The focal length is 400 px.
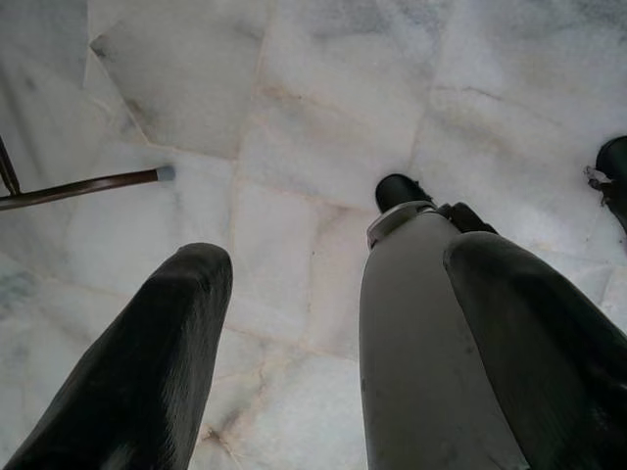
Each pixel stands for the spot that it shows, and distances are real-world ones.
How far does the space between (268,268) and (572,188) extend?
1.519ft

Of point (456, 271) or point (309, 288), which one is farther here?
point (309, 288)

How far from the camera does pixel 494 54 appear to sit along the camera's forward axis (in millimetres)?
548

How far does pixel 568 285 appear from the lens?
0.237 feet

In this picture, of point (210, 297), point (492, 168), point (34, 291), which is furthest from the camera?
point (34, 291)

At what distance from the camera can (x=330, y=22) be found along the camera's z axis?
582mm

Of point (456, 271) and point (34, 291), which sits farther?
point (34, 291)

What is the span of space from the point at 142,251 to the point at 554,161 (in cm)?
66.6

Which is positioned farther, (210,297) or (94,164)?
(94,164)

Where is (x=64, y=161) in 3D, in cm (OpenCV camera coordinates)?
(-45.5, -13.4, 71.0)

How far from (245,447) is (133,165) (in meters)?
0.536

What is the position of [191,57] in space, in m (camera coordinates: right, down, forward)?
(-0.201, -0.285, 0.633)

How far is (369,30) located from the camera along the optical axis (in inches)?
22.56

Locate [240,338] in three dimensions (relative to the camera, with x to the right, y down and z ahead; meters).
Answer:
(-0.131, 0.177, 0.683)

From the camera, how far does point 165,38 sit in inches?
25.15

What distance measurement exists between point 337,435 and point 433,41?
639 millimetres

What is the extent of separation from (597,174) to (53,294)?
0.957 meters

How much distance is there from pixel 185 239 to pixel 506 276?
650 millimetres

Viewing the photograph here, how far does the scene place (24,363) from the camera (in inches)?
32.31

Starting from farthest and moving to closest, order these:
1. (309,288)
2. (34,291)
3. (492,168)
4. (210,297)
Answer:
(34,291) → (309,288) → (492,168) → (210,297)

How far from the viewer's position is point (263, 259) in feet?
2.141

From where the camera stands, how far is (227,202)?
65.0 cm

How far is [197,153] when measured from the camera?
0.650 metres
